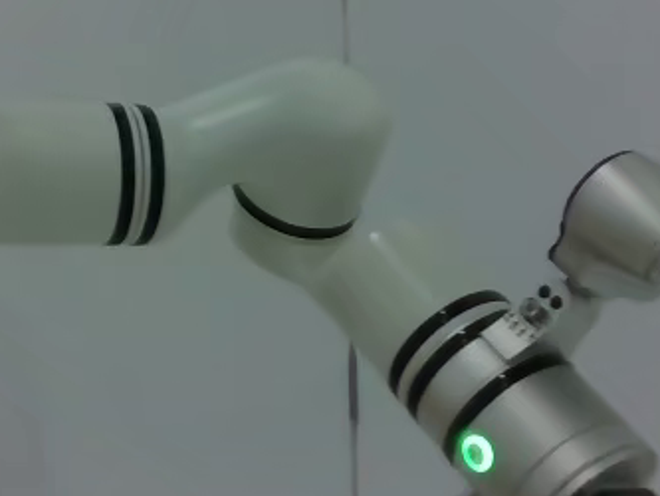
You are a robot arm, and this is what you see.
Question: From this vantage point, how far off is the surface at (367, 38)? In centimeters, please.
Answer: approximately 69.0 centimeters

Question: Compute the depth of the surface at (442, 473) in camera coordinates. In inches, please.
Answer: approximately 27.7 inches

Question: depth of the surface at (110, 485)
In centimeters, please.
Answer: approximately 67.4 centimeters

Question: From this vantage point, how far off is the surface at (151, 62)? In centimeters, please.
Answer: approximately 67.1 centimeters

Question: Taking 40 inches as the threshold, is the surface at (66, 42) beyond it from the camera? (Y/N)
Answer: N

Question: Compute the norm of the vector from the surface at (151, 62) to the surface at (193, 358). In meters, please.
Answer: approximately 0.169 meters

